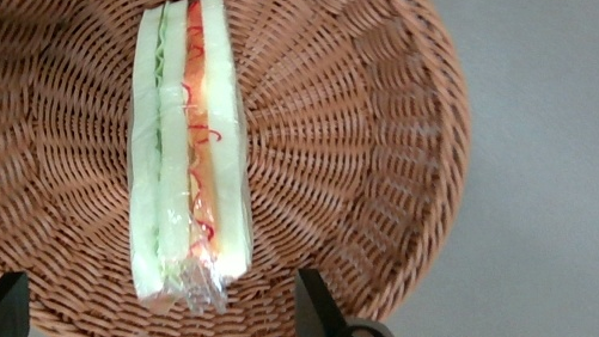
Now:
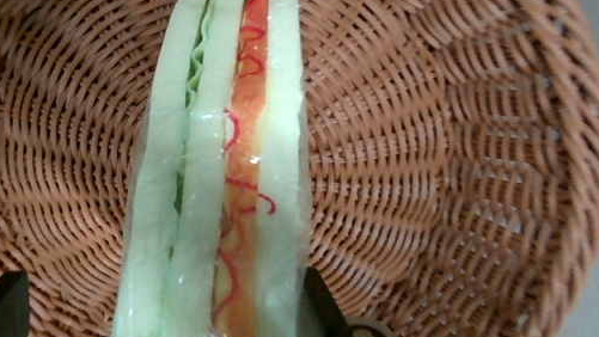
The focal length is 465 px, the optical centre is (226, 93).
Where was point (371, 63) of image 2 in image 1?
[291, 35]
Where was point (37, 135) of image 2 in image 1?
[65, 137]
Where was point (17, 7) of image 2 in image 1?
[34, 48]
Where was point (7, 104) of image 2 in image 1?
[40, 119]
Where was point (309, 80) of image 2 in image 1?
[247, 56]
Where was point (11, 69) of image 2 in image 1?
[38, 93]
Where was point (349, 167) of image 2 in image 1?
[295, 115]
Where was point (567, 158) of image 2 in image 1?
[427, 70]
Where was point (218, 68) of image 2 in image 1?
[174, 58]
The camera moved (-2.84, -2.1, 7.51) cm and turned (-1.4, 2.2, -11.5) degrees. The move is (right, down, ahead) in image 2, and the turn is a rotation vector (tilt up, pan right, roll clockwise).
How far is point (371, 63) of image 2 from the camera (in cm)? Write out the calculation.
Match in image 1: (291, 35)
Lens distortion: small
With the camera's turn undone = (291, 35) rotated by (1.4, -2.2, 11.5) degrees = (285, 36)
Shift in x = 285 - 371 = -86 px
Pixels from centre = 285 - 226 = 59 px
Depth = (focal length · move right - pixels from centre · move ahead) / shift = (465 · (-2.84) - 59 · 7.51) / (-86) = (-1320.6 - 443.09) / (-86) = -1763.69 / (-86) = 20.5 cm
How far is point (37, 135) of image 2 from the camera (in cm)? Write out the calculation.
Match in image 1: (65, 137)
Lens distortion: small
With the camera's turn undone = (65, 137) rotated by (1.4, -2.2, 11.5) degrees = (41, 91)
Shift in y = 91 - 135 = -44 px
Pixels from centre = 91 - 93 = -2 px
Depth = (focal length · move down - pixels from centre · move ahead) / shift = (465 · (-2.1) - (-2) · 7.51) / (-44) = (-976.5 - (-15.02)) / (-44) = -961.48 / (-44) = 21.9 cm
